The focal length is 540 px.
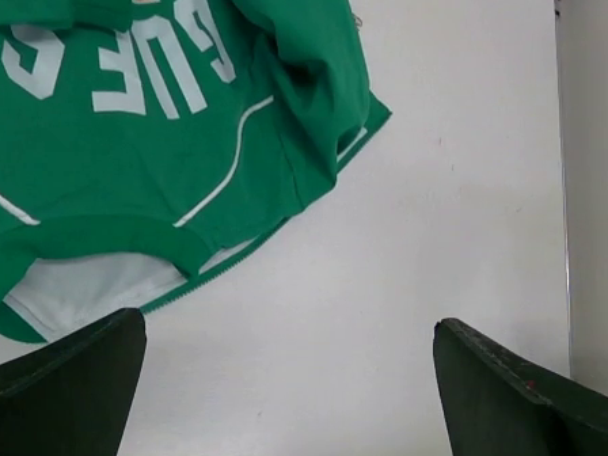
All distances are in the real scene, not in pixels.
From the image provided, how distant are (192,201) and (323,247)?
172 millimetres

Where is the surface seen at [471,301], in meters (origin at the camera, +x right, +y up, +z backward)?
(0.207, -0.092, -0.652)

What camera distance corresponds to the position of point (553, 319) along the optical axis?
2.501 ft

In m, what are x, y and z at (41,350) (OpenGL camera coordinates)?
(-0.054, -0.025, -0.109)

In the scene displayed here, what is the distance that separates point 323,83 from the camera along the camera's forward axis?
1.320ft

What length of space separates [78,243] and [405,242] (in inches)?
14.07

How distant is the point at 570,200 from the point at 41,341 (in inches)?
32.40

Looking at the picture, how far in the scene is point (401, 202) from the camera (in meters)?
0.593

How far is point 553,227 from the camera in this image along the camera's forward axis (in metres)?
0.781

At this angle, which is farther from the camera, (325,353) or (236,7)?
(325,353)

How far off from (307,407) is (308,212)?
0.185m

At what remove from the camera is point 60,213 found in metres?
0.329

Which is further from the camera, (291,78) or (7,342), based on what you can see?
(291,78)

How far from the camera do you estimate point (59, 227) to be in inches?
12.99

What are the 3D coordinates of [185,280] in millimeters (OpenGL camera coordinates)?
(-92, -41, -414)

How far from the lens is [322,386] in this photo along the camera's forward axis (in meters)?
0.502

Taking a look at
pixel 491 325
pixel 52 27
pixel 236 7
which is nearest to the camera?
pixel 52 27

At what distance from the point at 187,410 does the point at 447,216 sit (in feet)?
1.240

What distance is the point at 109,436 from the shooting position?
0.406ft

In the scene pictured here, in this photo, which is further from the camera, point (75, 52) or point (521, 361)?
point (75, 52)

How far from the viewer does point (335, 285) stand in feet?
1.724

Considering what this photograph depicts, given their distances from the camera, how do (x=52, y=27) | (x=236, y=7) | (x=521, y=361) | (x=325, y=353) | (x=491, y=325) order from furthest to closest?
(x=491, y=325) > (x=325, y=353) > (x=236, y=7) > (x=52, y=27) > (x=521, y=361)

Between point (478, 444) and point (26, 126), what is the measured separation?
313 mm
